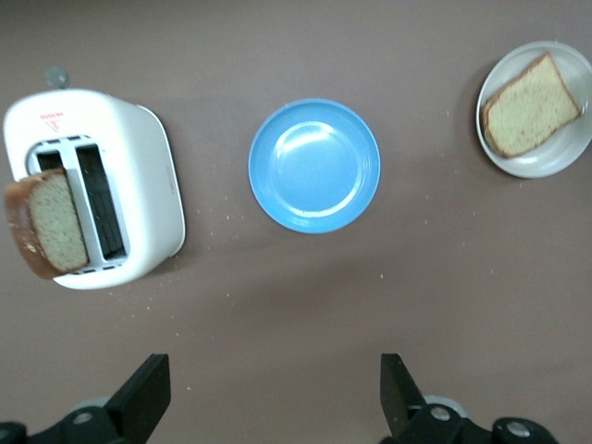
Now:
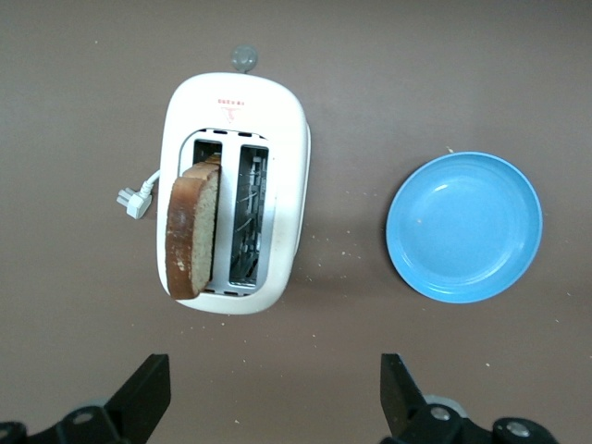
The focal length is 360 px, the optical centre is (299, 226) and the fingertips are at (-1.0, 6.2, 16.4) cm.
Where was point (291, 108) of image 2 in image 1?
[103, 106]
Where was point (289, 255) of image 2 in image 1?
[144, 223]
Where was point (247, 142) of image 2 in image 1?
[79, 144]
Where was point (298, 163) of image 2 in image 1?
[125, 147]
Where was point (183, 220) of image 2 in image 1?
[21, 213]
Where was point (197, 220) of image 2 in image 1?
[38, 212]
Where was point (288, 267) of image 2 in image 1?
[147, 233]
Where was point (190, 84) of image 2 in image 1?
[14, 110]
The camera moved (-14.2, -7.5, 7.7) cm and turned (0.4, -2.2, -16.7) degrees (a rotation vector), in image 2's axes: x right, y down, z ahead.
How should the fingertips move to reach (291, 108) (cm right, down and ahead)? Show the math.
Same point in image 1: (103, 106)
Lens distortion: small
Corrected for the turn = (103, 106) rotated by (-0.4, 2.2, 16.7) degrees = (162, 63)
Parallax in x = 162 - 291 = -129 px
Pixels from centre = 162 - 299 = -137 px
Depth = (focal length · move right - pixels from centre · move ahead) / parallax = (360 · (-14.2) - (-137) · 7.7) / (-129) = (-5112 - (-1054.9)) / (-129) = -4057.1 / (-129) = 31.5 cm
Right of the camera = (x - centre x) · depth / focal length = (291 - 299) · 31.5 / 360 = -0.7 cm
Down from the camera = (y - centre y) · depth / focal length = (108 - 226) · 31.5 / 360 = -10.3 cm
Offset = (right, down, depth) - fingertips = (-0.7, -10.3, 31.5) - (-1.0, 6.2, 16.4) = (0.3, -16.5, 15.1) cm
Is that point where the fingertips would close? no
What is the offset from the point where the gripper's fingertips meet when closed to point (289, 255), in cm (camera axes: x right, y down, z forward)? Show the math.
Same point in image 1: (144, 223)
Lens distortion: small
Corrected for the turn = (144, 223) rotated by (-0.4, 2.2, 16.7) degrees = (167, 184)
Parallax in x = 167 - 289 = -122 px
Pixels from centre = 167 - 299 = -132 px
Depth = (focal length · move right - pixels from centre · move ahead) / parallax = (360 · (-14.2) - (-132) · 7.7) / (-122) = (-5112 - (-1016.4)) / (-122) = -4095.6 / (-122) = 33.6 cm
Right of the camera = (x - centre x) · depth / focal length = (289 - 299) · 33.6 / 360 = -0.9 cm
Down from the camera = (y - centre y) · depth / focal length = (255 - 226) · 33.6 / 360 = 2.7 cm
Offset = (right, down, depth) - fingertips = (-0.9, 2.7, 33.6) - (-1.0, 6.2, 16.4) = (0.1, -3.5, 17.2) cm
Is that point where the fingertips would close? no
